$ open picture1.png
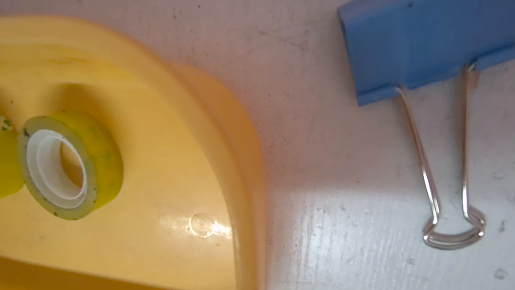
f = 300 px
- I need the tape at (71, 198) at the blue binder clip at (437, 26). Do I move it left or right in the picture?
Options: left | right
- right
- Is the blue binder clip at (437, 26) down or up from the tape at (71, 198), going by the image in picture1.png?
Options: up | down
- up
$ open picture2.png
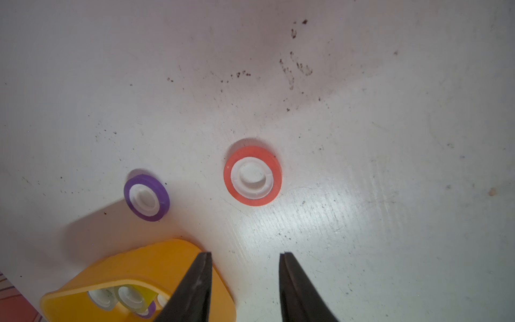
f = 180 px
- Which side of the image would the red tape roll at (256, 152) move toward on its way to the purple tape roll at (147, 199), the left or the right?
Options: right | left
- left
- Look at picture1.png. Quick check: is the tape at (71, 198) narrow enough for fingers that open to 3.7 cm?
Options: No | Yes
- No
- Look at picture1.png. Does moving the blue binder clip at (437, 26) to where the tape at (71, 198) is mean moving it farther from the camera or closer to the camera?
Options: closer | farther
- farther
